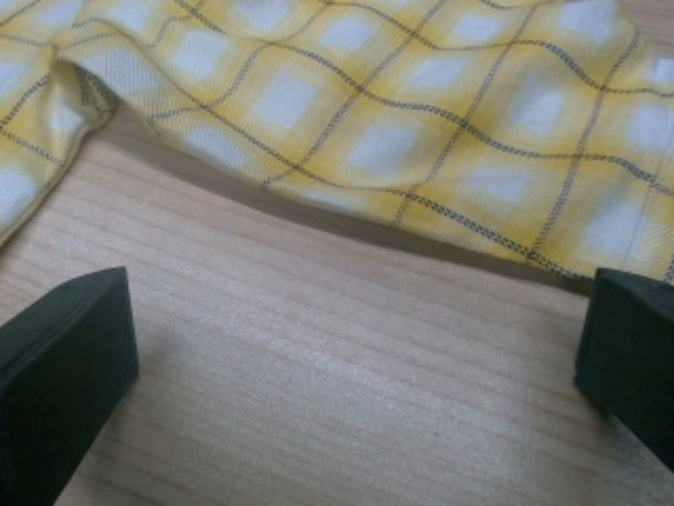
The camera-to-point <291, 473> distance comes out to 3.4 in.
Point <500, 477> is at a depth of 3.5 in.
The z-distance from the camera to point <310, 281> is 4.1 in.
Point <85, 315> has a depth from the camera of 2.6 in.
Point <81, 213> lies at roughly 4.4 in from the camera.
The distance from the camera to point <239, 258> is 4.2 in.
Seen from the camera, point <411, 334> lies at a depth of 3.9 in.
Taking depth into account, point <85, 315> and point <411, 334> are 2.5 in apart.
